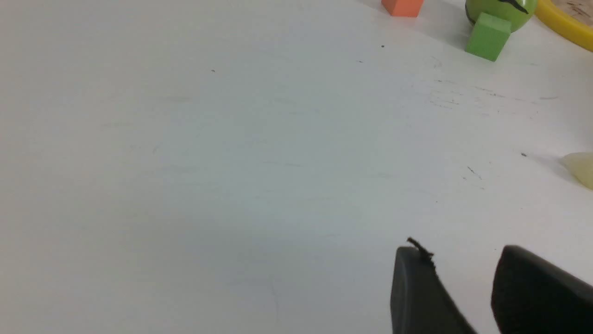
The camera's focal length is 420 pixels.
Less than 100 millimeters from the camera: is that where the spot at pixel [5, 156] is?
no
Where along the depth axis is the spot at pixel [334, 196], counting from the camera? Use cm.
28.0
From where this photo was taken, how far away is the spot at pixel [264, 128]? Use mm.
319
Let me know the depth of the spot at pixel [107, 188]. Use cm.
25.4
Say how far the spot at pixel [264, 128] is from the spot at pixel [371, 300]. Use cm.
15.2
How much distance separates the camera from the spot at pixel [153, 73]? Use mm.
344
